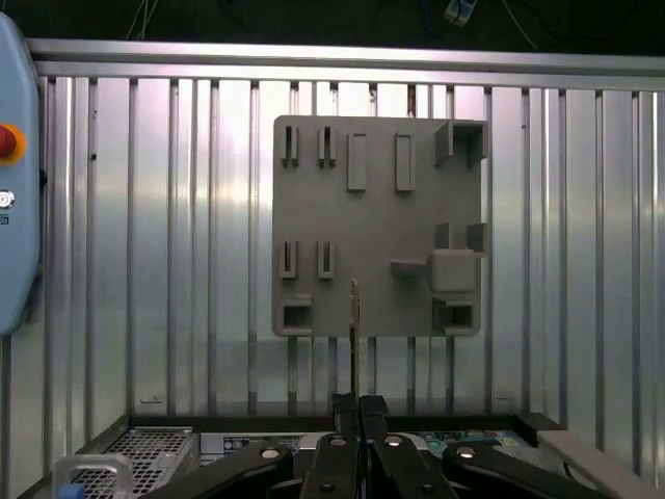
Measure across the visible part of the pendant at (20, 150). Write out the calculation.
Real size ≈ 26.7 cm
Edge pixels: (20, 32), (20, 322)
Size in pixels = 322 - 32 = 290 px
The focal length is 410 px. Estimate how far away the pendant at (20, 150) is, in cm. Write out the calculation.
Depth = focal length * real size / size in pixels = 410 * 26.7 / 290 = 37.7 cm
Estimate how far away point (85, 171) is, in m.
0.401
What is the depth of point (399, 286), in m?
0.408
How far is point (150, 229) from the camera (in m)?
0.404
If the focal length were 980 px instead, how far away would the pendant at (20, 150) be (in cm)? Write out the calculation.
Depth = focal length * real size / size in pixels = 980 * 26.7 / 290 = 90.2 cm
